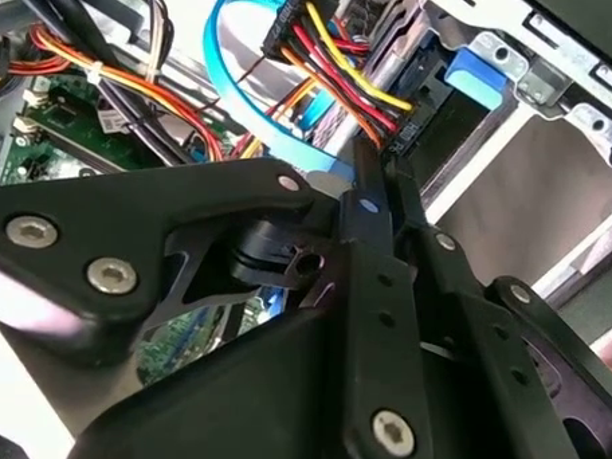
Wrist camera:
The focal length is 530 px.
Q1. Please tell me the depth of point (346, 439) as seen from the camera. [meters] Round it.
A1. 0.06

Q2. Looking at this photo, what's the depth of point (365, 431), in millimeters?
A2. 64

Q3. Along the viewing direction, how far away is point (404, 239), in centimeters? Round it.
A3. 13

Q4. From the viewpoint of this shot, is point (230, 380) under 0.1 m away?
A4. yes

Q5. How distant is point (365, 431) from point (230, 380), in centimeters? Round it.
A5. 2

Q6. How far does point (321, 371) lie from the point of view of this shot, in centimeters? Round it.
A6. 8

